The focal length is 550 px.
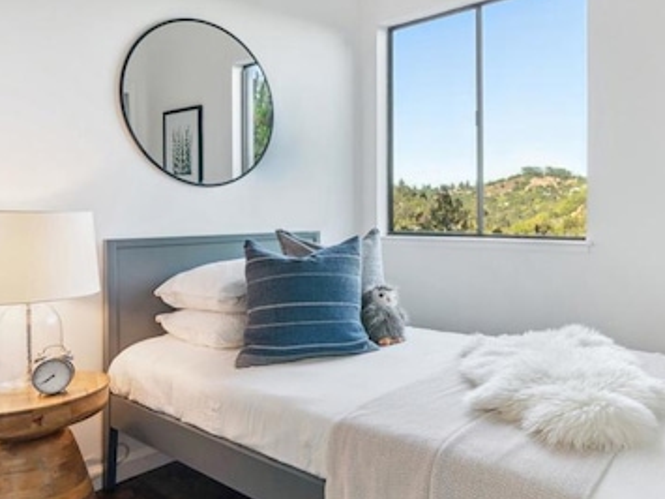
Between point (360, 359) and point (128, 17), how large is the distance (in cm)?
184

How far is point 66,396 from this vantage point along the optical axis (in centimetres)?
209

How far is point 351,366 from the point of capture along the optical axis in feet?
6.70

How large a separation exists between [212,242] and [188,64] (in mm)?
882

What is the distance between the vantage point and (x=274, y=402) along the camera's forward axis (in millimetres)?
1813

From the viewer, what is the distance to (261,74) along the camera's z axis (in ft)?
10.1

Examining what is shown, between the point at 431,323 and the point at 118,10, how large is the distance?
88.9 inches

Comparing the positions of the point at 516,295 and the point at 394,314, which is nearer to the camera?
the point at 394,314

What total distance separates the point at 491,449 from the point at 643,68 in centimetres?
192

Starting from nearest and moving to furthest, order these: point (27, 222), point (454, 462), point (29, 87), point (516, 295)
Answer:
point (454, 462) < point (27, 222) < point (29, 87) < point (516, 295)

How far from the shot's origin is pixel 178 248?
2802 millimetres

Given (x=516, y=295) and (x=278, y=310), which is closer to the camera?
(x=278, y=310)

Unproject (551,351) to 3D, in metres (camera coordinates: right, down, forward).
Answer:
(0.71, 0.33, 1.71)

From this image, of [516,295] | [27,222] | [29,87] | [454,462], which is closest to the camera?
[454,462]

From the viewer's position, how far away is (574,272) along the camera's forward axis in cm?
259

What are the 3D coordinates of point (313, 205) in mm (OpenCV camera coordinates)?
(-94, -274, 3411)

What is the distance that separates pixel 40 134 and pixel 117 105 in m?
0.34

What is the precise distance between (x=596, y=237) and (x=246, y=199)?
1.84 meters

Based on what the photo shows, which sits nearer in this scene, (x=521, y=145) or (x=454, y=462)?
(x=454, y=462)

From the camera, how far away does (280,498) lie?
1.78m

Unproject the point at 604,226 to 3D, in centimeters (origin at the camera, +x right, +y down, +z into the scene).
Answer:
(131, -11, 246)

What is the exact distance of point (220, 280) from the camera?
246 cm

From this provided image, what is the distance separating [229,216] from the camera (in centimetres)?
303
